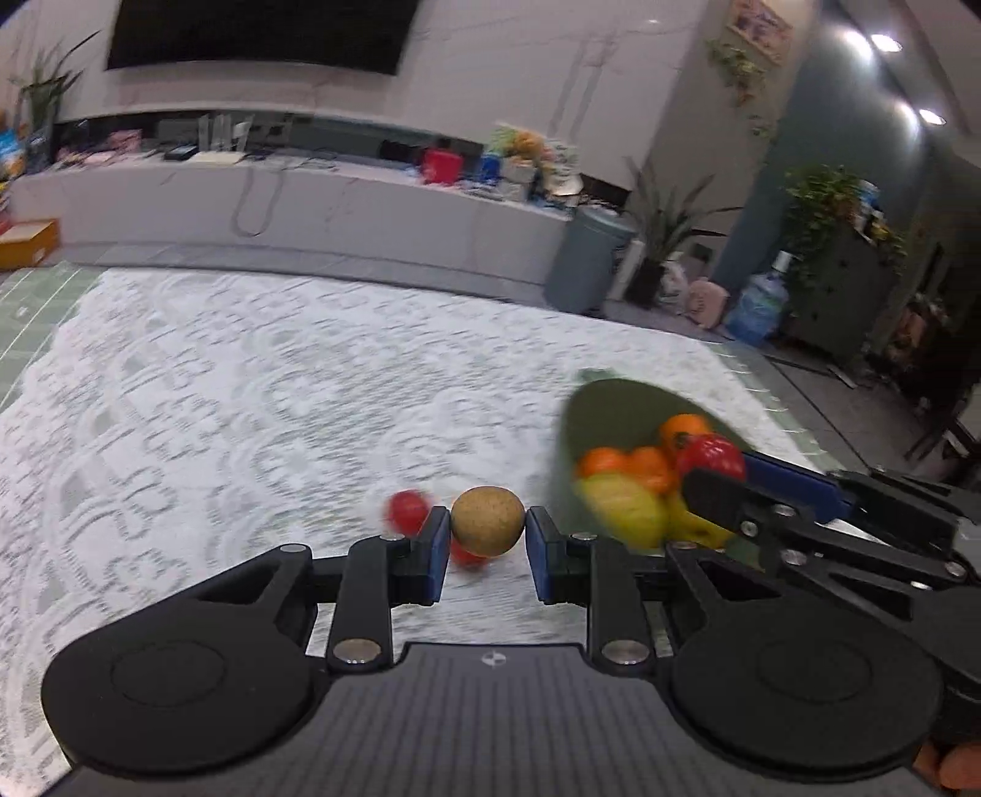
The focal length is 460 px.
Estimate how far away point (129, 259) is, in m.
1.168
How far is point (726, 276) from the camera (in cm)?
243.8
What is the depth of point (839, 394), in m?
2.355
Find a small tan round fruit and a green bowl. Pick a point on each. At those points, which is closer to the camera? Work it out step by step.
Small tan round fruit: pixel (488, 515), depth ~ 14.7 cm
Green bowl: pixel (621, 413), depth ~ 34.8 cm
Compare the depths: 14.7 < 34.8
Closer to the camera: small tan round fruit
